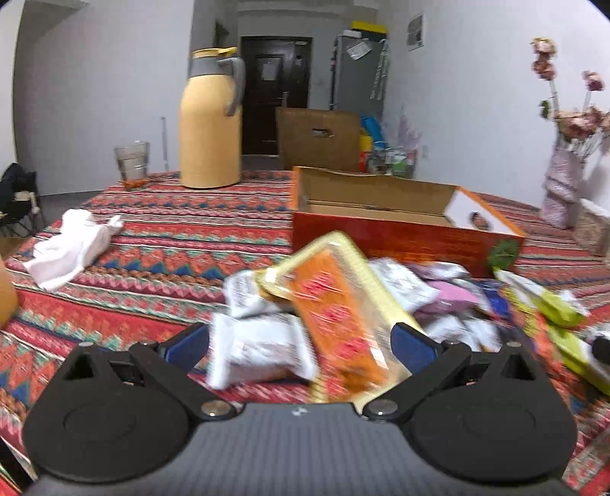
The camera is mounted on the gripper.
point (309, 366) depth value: 19.1 centimeters
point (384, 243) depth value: 30.8 centimeters
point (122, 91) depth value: 209.9 centimeters
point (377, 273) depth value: 24.0 centimeters
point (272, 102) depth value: 423.4 centimeters
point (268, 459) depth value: 4.3 centimeters
